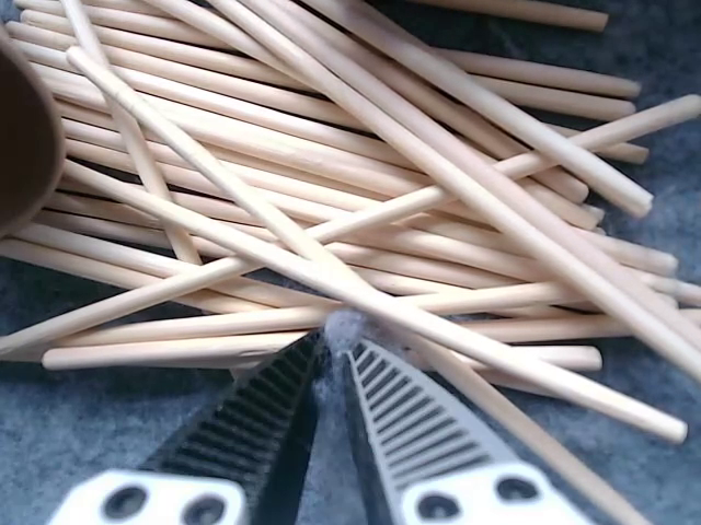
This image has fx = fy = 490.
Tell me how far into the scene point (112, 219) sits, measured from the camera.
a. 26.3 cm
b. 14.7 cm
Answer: b
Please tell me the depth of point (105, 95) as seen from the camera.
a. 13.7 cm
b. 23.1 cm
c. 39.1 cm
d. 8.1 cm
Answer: a
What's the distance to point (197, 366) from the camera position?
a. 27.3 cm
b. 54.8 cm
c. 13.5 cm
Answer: c
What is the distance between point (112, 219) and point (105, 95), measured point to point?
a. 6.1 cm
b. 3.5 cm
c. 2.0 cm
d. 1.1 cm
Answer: b
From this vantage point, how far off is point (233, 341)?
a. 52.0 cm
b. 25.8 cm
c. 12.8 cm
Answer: c
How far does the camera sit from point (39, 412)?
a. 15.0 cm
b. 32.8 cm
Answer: a
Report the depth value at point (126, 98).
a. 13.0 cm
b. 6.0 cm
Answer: a
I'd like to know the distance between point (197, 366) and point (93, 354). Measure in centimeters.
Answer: 2.7 cm
